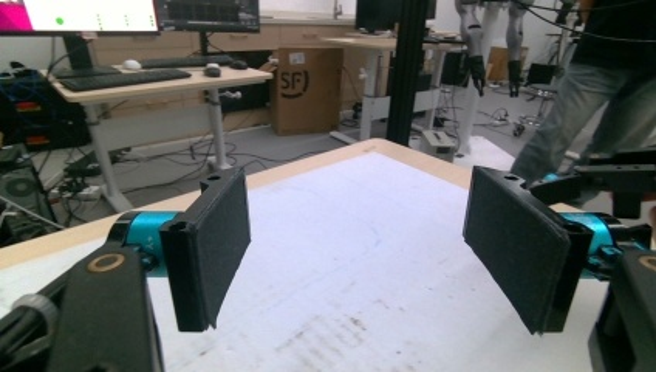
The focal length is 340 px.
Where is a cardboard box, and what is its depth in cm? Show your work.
Pixel: (307, 84)
Edge pixels: (306, 45), (306, 132)
Apparent size = 132 − 45 = 87 px
Physical size ≈ 66.2 cm
Distance = focal length × physical size / apparent size = 340 × 66.2 / 87 = 258.7 cm
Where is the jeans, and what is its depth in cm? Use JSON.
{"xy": [593, 86], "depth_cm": 121.4}
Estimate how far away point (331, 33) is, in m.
3.030
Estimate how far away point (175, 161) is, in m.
2.178
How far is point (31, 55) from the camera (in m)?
2.292
